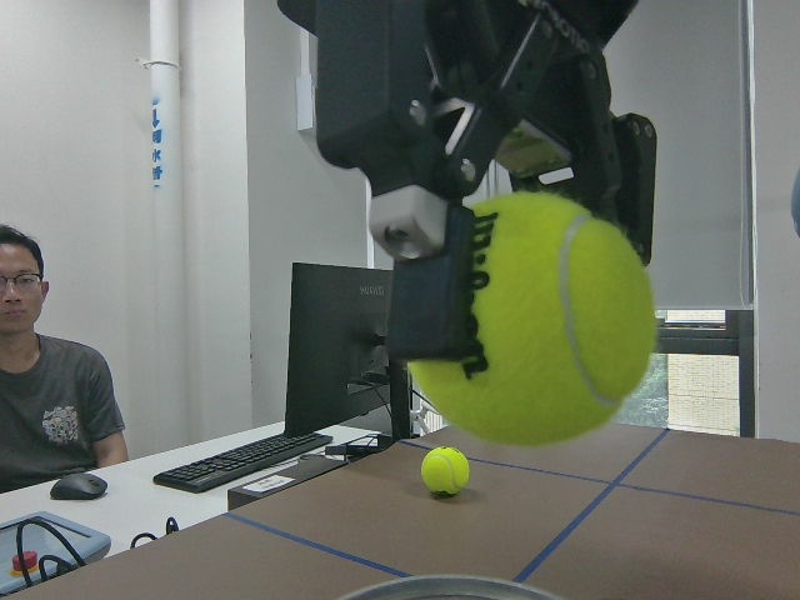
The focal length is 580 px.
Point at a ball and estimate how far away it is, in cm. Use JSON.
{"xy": [563, 296], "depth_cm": 15.1}
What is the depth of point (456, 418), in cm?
16.2
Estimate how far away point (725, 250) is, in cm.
212.7
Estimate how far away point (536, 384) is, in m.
0.151
